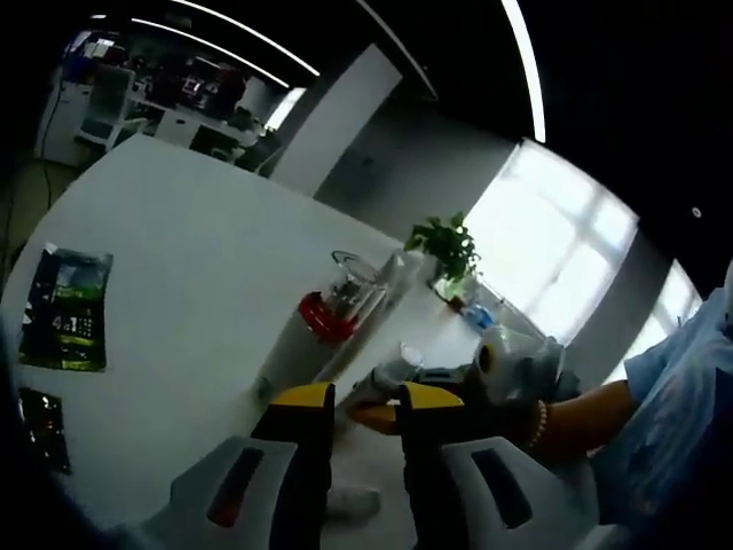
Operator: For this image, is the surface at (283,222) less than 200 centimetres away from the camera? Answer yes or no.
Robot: yes
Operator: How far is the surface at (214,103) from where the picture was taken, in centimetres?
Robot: roughly 242.6 centimetres
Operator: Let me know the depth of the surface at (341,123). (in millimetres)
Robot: roughly 2559 millimetres
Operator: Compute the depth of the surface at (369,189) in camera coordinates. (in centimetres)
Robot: roughly 323.7 centimetres
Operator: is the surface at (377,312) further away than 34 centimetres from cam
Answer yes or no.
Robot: no
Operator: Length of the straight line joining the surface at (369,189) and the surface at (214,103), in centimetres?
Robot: roughly 288.0 centimetres
